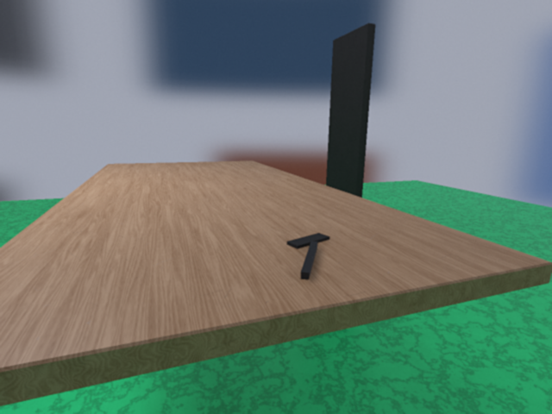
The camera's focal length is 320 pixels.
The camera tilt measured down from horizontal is 14°.
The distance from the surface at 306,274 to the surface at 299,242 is 104mm.
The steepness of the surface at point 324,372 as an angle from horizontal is 0°.
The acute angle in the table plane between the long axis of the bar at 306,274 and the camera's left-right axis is 78°.
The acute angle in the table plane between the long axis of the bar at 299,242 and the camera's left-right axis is 39°.
